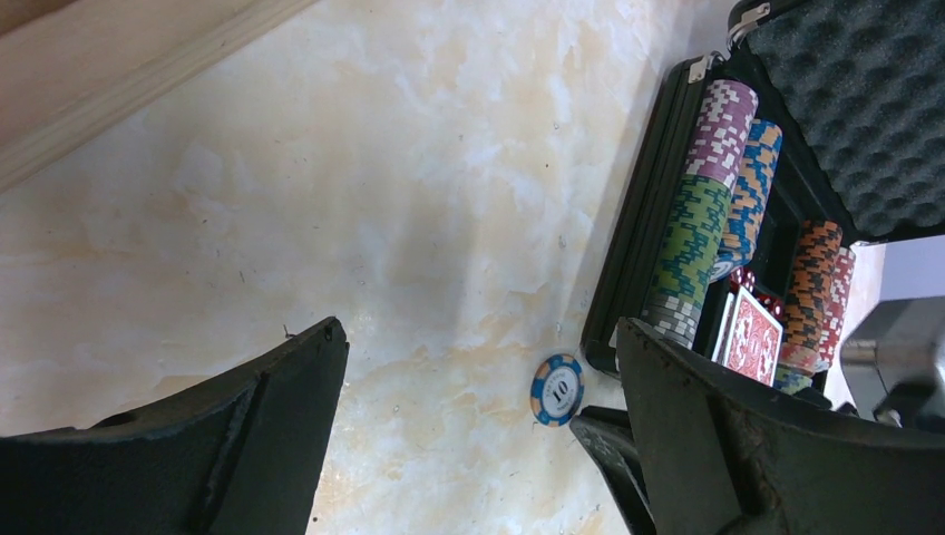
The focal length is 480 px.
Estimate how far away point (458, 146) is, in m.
0.22
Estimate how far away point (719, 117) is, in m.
0.28
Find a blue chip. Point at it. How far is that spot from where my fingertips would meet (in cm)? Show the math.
Where the fingertips would meet: at (480, 330), depth ≈ 14.9 cm
Blue chip: at (556, 383), depth ≈ 26.7 cm
Forward = object depth - fingertip depth = 26.7 - 14.9 = 11.8 cm
Right of the fingertips ≈ 4.2 cm
Down from the fingertips ≈ 4.5 cm
Distance = sqrt(forward^2 + right^2 + down^2) = sqrt(11.8^2 + 4.2^2 + 4.5^2) = 13.3 cm
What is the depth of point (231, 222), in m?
0.17
